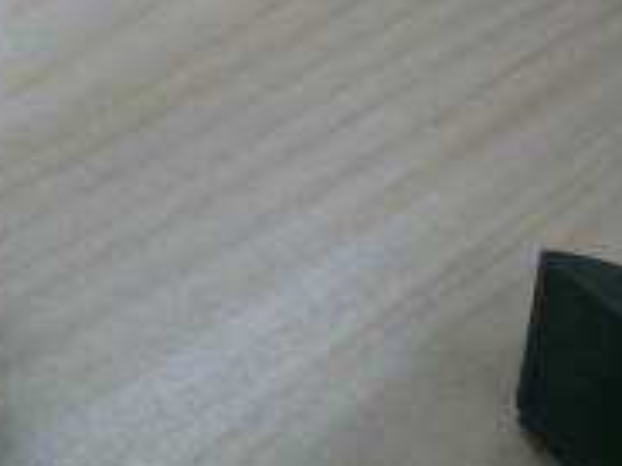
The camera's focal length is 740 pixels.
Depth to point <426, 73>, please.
16.0 cm from the camera.

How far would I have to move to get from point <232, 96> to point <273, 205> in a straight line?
That's roughly 2.6 cm.

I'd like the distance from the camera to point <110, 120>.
14.0 cm or so.

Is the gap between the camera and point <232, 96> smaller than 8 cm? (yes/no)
no

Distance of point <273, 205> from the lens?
Roughly 13.7 cm.

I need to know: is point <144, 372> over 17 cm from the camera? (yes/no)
no

